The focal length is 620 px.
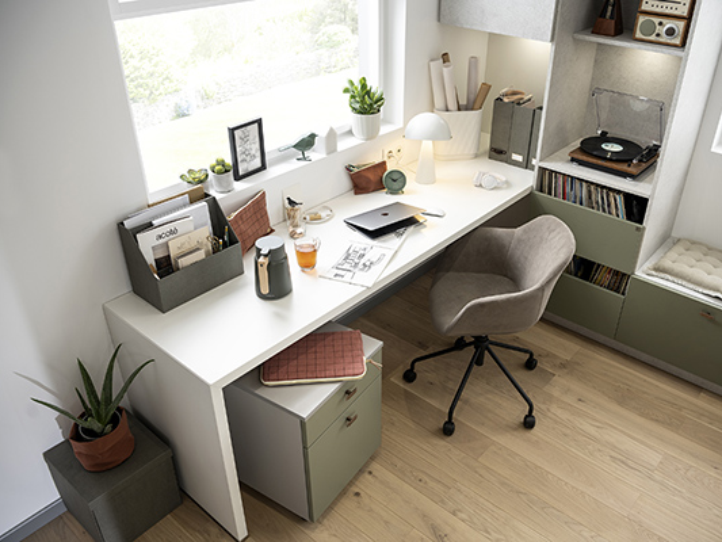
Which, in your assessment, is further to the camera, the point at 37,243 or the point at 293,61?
the point at 293,61

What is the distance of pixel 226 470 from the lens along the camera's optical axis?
2.06 metres

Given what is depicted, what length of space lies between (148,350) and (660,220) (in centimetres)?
228

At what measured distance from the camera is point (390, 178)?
2862mm

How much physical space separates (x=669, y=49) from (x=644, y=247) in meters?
0.87

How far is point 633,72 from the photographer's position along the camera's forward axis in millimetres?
2902

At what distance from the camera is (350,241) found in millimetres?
2530

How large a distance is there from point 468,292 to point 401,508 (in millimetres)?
937

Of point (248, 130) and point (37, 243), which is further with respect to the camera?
point (248, 130)

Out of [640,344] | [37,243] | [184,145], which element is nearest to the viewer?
[37,243]

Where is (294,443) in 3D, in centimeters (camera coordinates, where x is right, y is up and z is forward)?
(-22, -57, 206)

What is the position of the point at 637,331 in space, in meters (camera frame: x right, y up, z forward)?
(1.33, -0.29, 2.92)

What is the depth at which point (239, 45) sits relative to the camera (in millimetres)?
2443

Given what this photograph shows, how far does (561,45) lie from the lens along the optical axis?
2685 mm

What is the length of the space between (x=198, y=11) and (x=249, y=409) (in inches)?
55.7

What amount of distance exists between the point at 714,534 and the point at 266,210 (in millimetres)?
2081

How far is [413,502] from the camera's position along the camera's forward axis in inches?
92.5

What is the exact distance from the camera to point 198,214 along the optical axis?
2246 millimetres

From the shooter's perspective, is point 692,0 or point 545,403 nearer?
point 692,0

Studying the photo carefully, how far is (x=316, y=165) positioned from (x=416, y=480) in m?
1.37

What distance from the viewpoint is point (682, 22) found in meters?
2.32

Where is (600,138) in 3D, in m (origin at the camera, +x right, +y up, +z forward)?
(1.18, 0.65, 2.98)

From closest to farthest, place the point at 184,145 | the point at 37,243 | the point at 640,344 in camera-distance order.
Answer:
the point at 37,243, the point at 184,145, the point at 640,344
